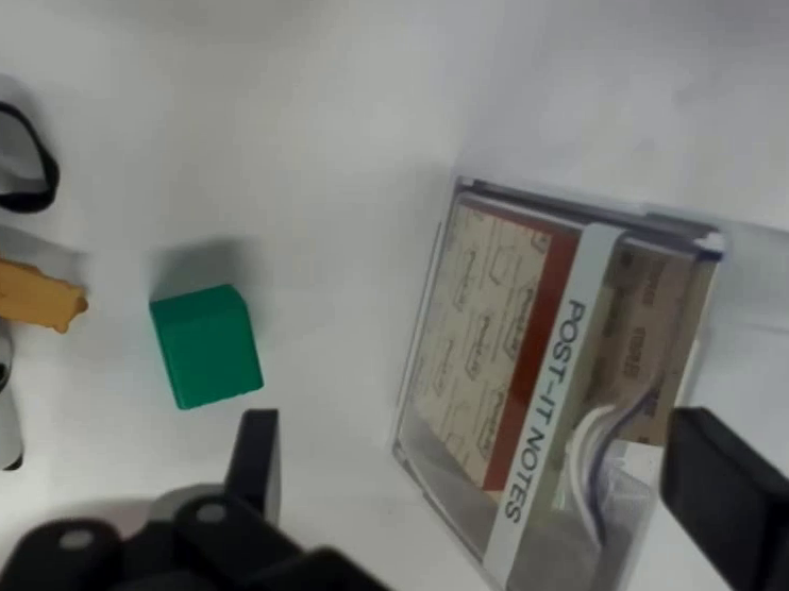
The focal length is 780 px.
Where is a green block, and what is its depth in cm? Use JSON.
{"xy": [201, 319], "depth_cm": 25.0}
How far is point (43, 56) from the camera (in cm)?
23.6
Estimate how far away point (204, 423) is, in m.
0.291
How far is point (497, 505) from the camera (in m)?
0.225
